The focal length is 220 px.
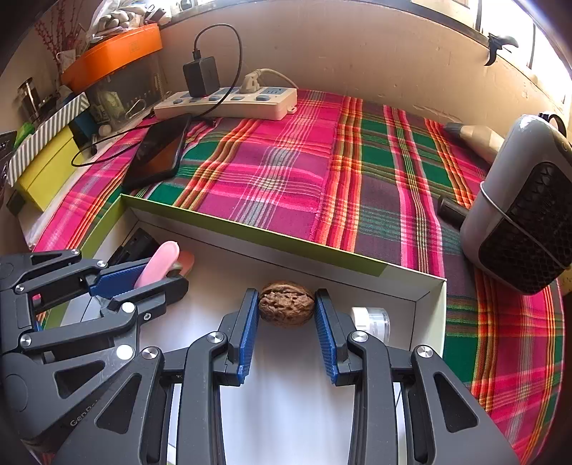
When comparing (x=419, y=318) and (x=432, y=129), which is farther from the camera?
(x=432, y=129)

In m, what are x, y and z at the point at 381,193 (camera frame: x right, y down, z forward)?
(0.086, -0.041, 0.178)

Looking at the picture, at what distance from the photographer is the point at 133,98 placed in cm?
32.6

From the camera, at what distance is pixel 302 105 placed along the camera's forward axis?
0.944ft

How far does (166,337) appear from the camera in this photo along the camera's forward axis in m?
0.116

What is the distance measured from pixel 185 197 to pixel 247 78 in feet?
0.708

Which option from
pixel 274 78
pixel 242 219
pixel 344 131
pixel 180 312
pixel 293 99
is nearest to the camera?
pixel 180 312

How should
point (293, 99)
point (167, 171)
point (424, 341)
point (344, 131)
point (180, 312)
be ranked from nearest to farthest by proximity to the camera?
point (424, 341)
point (180, 312)
point (167, 171)
point (344, 131)
point (293, 99)

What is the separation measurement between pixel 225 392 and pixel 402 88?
47.1 centimetres

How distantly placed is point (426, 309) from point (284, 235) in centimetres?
9.3

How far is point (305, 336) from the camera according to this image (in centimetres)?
11.7

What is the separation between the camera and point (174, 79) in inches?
14.70

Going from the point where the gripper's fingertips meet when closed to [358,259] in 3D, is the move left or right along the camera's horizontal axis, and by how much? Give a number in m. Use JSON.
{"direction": "right", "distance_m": 0.036}

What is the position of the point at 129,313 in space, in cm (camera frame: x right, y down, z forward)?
(-7.4, 3.5, 8.2)

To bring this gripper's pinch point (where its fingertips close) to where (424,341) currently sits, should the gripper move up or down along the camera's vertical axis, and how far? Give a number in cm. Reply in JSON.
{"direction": "down", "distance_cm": 1.9}

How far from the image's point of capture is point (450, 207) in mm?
158

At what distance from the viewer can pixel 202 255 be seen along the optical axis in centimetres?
14.8

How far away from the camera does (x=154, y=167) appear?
0.668 feet

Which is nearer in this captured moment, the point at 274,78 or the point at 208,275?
the point at 208,275

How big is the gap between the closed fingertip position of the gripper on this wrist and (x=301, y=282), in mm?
15

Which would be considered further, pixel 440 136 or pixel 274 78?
pixel 274 78

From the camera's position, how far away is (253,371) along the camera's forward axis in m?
0.106

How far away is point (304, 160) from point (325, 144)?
4.1 centimetres

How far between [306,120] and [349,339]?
266 millimetres

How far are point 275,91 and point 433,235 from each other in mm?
275

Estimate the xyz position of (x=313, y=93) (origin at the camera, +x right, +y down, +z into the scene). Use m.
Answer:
(0.049, -0.249, 0.314)

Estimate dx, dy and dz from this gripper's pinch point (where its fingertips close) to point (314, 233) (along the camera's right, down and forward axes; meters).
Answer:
(0.020, -0.041, 0.027)
